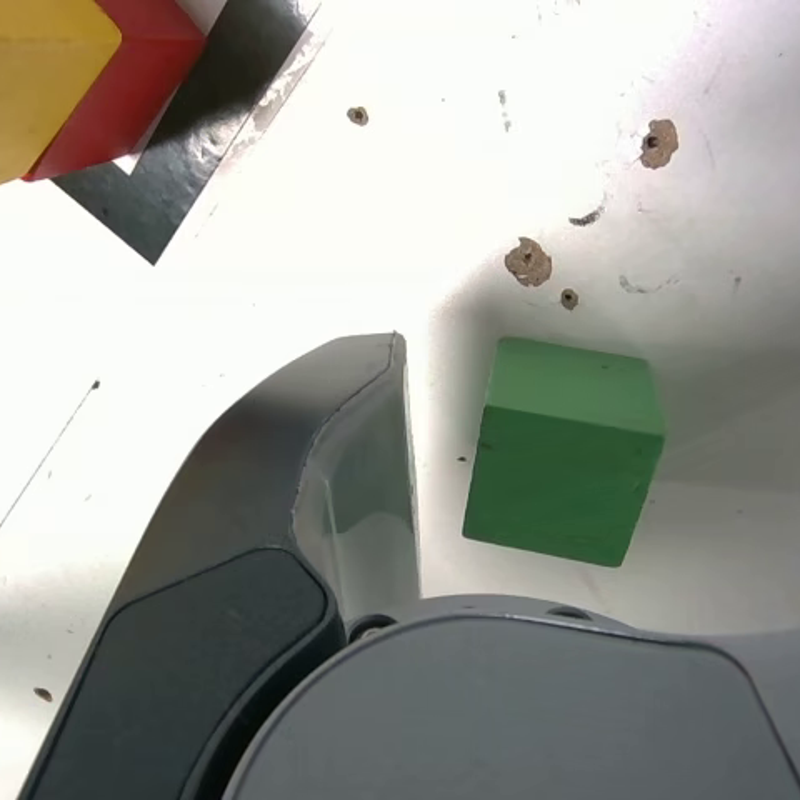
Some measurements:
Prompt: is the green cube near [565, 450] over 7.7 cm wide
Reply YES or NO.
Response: NO.

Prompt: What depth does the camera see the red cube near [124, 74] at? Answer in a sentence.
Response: Its depth is about 13.5 cm.

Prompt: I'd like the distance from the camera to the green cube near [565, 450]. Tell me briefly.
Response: Looks like 14.7 cm.

